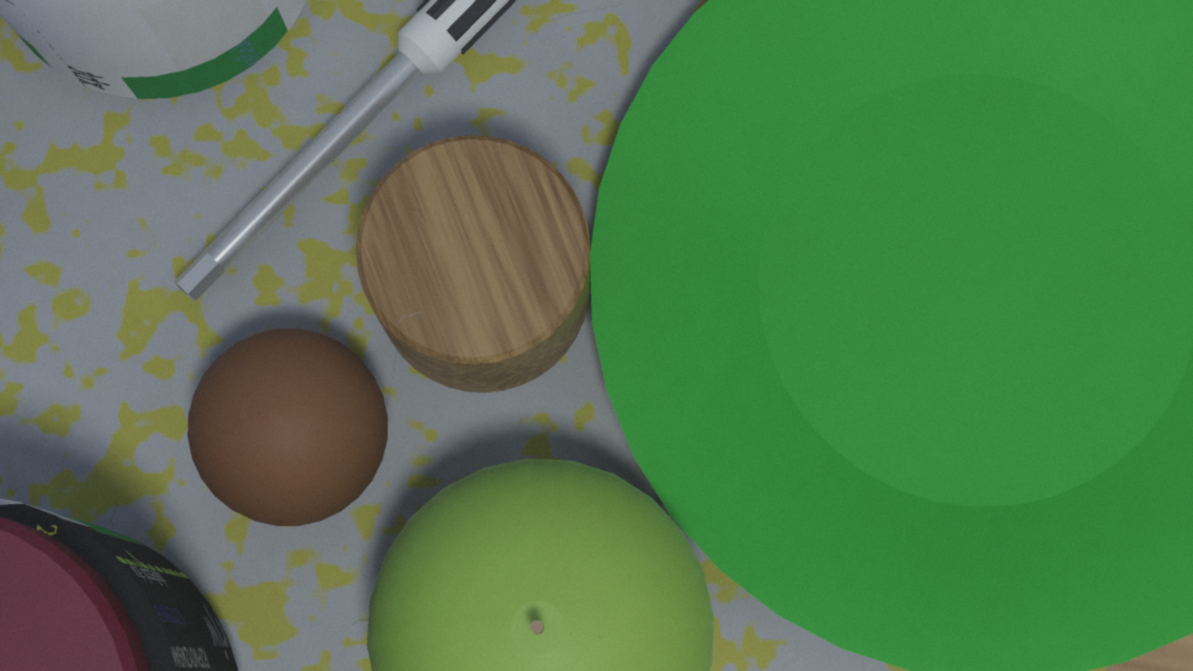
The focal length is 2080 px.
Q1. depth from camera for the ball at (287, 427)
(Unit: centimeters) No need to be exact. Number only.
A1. 43

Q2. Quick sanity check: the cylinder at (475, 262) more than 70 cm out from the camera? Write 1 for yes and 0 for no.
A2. 0

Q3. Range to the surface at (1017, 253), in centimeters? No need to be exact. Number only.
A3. 47

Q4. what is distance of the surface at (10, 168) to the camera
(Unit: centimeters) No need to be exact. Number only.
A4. 48

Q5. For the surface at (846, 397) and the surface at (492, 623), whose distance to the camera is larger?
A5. surface at (846, 397)

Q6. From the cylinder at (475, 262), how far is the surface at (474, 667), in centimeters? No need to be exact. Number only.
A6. 8

